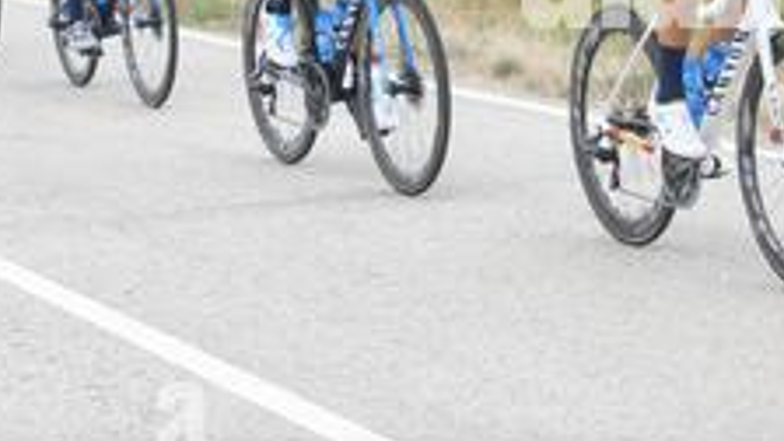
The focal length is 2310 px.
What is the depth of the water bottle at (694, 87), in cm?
815.6
